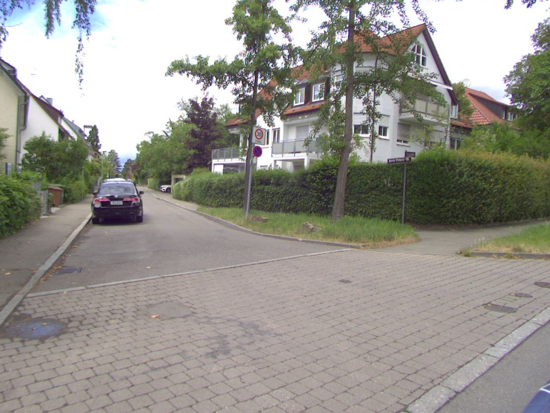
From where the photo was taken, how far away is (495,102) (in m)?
44.3

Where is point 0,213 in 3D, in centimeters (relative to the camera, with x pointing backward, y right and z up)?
(-868, -629, -17)

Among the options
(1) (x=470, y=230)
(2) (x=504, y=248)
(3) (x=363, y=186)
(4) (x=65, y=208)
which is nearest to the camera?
(2) (x=504, y=248)

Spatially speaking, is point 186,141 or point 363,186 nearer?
point 363,186

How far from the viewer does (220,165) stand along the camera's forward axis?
37712 mm

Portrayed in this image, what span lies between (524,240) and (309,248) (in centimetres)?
508

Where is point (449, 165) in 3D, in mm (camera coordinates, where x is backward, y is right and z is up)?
(-15433, 6204, 1444)

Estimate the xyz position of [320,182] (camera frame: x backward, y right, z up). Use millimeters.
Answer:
(-17992, 1937, 1025)

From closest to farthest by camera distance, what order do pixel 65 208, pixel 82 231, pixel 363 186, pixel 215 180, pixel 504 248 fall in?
1. pixel 504 248
2. pixel 82 231
3. pixel 363 186
4. pixel 65 208
5. pixel 215 180

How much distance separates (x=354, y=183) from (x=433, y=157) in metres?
3.00

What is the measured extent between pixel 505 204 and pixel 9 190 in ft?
55.5

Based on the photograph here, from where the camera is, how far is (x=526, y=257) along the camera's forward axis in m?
9.59

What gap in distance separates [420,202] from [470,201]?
1.69 m

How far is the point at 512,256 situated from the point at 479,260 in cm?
102

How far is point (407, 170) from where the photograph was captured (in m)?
15.8

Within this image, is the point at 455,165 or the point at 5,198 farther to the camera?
the point at 455,165

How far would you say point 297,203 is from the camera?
1914cm

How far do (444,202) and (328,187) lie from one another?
441 centimetres

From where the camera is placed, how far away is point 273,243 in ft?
33.8

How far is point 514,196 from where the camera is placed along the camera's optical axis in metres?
17.2

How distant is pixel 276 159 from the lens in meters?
29.7

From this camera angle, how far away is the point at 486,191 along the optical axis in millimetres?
15737

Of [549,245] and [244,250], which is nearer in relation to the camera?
[244,250]
